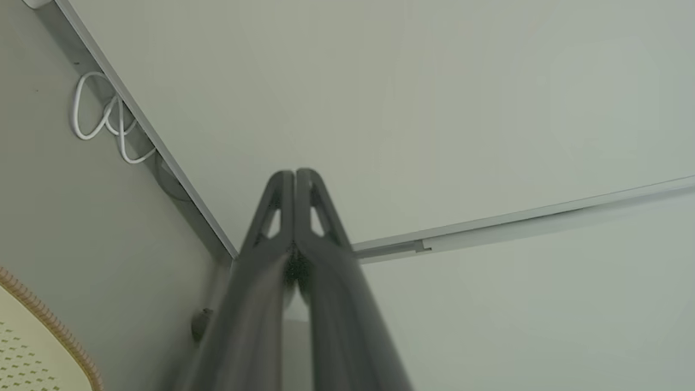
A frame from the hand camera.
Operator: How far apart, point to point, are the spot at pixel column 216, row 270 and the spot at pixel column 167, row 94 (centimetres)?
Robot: 48.0cm
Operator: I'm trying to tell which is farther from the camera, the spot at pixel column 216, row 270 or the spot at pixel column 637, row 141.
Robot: The spot at pixel column 216, row 270
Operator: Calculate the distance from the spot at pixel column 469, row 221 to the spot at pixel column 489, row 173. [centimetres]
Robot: 13.0cm
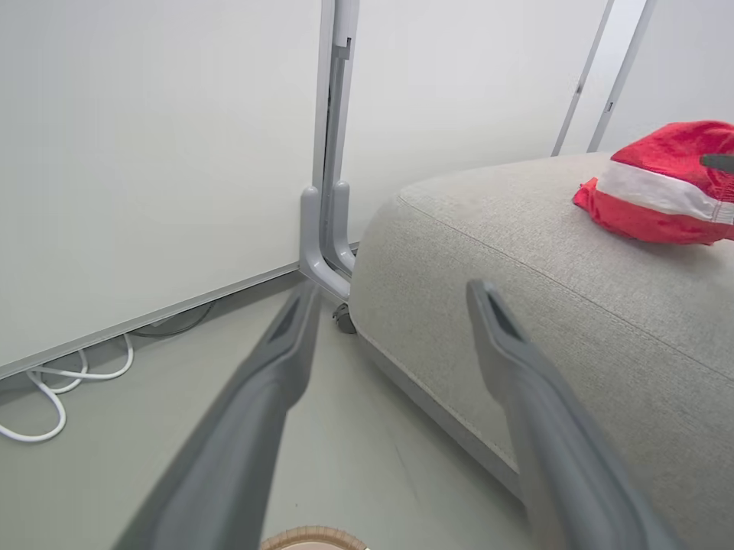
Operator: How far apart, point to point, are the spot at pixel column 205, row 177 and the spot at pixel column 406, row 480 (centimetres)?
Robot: 53.8cm
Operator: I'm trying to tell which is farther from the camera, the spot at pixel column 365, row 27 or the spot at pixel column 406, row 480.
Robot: The spot at pixel column 365, row 27
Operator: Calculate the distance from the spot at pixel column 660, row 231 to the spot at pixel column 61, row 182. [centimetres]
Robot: 68.4cm
